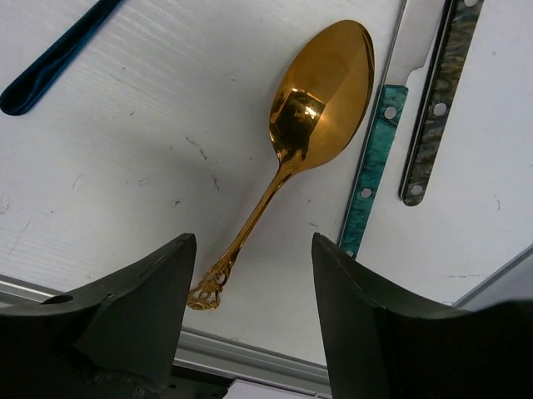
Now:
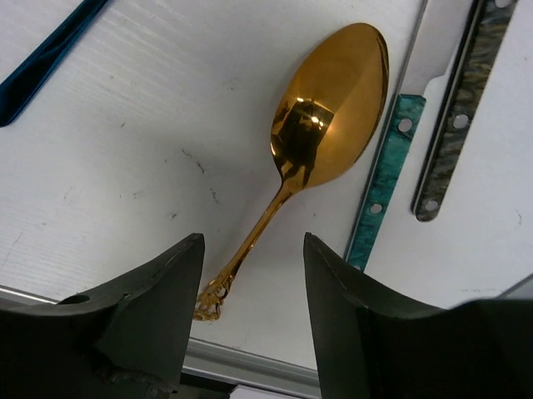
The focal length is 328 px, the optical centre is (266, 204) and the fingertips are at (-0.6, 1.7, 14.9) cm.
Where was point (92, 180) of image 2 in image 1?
[101, 168]
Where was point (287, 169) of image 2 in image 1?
[284, 156]
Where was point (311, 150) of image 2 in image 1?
[305, 136]
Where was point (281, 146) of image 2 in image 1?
[278, 134]
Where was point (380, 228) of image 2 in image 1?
[370, 212]
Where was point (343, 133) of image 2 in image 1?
[335, 120]
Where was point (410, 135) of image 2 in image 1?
[395, 122]
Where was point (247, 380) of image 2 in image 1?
[246, 374]
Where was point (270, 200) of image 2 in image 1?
[268, 183]
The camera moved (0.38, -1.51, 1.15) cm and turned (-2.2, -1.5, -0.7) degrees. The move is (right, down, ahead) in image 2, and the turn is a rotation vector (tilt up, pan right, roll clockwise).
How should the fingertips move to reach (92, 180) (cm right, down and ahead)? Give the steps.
Same point in image 1: (101, 168)
Lens distortion: small
Corrected for the turn = (101, 168) rotated by (2.2, 1.5, 0.7) degrees = (111, 154)
Parallax in y = 154 - 180 = -26 px
Pixels from centre = 154 - 204 = -50 px
Depth = (focal length * move down - pixels from centre * move ahead) / parallax = (328 * (-1.51) - (-50) * 1.15) / (-26) = (-495.28 - (-57.5)) / (-26) = -437.78 / (-26) = 16.8 cm
Right of the camera = (x - centre x) * depth / focal length = (92 - 266) * 16.8 / 328 = -8.9 cm
Down from the camera = (y - centre y) * depth / focal length = (180 - 204) * 16.8 / 328 = -1.2 cm
Offset = (right, down, depth) - fingertips = (-8.9, -1.2, 16.8) - (-0.6, 1.7, 14.9) = (-8.3, -2.9, 1.9) cm
Between the fingers? no
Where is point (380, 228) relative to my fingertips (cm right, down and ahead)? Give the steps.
Same point in image 1: (370, 212)
Lens distortion: small
Corrected for the turn = (370, 212) rotated by (2.2, 1.5, 0.7) degrees = (379, 201)
Parallax in y = 201 - 228 = -27 px
Pixels from centre = 201 - 204 = -3 px
Depth = (focal length * move down - pixels from centre * move ahead) / parallax = (328 * (-1.51) - (-3) * 1.15) / (-27) = (-495.28 - (-3.45)) / (-27) = -491.83 / (-27) = 18.2 cm
Right of the camera = (x - centre x) * depth / focal length = (380 - 266) * 18.2 / 328 = 6.3 cm
Down from the camera = (y - centre y) * depth / focal length = (228 - 204) * 18.2 / 328 = 1.3 cm
Offset = (right, down, depth) - fingertips = (6.3, 1.3, 18.2) - (-0.6, 1.7, 14.9) = (6.9, -0.4, 3.3) cm
Between the fingers? no
